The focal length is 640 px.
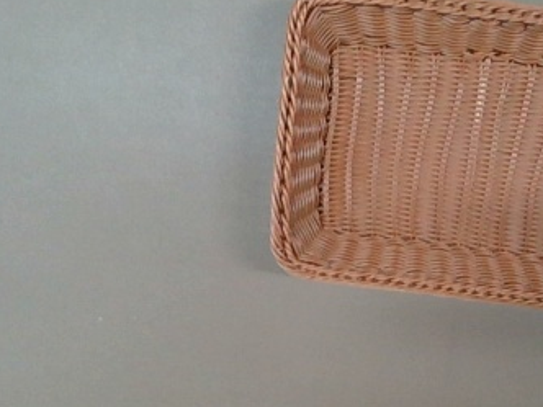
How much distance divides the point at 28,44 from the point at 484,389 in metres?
0.55

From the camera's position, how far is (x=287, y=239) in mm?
554

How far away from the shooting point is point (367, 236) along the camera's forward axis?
0.60m

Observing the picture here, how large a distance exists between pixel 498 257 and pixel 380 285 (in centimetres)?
12.6

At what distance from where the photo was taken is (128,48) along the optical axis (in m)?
0.62

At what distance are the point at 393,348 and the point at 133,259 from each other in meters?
0.27

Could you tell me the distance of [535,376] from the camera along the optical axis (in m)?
0.59

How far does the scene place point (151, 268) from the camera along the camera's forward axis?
641 mm

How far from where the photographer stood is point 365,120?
590 millimetres

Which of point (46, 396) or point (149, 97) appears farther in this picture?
point (46, 396)

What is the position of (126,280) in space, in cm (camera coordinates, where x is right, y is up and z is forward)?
(-14.1, -7.7, 64.6)

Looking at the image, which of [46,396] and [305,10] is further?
[46,396]

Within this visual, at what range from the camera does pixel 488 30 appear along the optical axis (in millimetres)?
528

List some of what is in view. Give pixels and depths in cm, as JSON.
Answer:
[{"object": "brown basket", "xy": [483, 143], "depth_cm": 57.7}]

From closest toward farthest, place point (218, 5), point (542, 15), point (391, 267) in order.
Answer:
1. point (542, 15)
2. point (391, 267)
3. point (218, 5)

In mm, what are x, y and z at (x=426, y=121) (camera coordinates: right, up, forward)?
(143, 75, 582)

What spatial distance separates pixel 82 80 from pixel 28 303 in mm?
227

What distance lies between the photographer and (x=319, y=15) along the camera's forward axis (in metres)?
0.54
